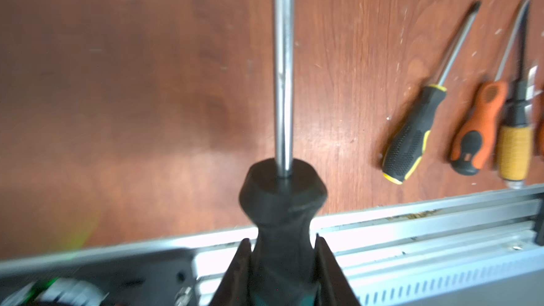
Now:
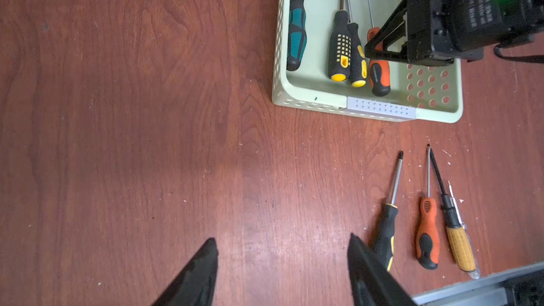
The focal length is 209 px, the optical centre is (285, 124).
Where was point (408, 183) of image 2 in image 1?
[470, 57]
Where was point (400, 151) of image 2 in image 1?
[476, 2]
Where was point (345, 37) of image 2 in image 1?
out of view
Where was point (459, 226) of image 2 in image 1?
[524, 125]
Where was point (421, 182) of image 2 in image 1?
[491, 59]
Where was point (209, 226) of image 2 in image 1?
[147, 96]
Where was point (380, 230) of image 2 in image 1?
[410, 121]
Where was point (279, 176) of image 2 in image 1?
[261, 23]
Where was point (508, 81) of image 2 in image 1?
out of view
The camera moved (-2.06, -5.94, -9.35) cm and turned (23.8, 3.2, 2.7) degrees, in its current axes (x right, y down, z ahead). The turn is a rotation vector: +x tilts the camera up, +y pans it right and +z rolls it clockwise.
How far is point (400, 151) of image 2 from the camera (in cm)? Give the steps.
Match in image 1: (476, 2)
Lens distortion: small, but non-square pixels can throw off triangulation
Depth ~ 30.0 cm
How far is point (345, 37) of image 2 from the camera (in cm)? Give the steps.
Match in image 1: out of view, so can't triangulate
Depth ~ 27.2 cm
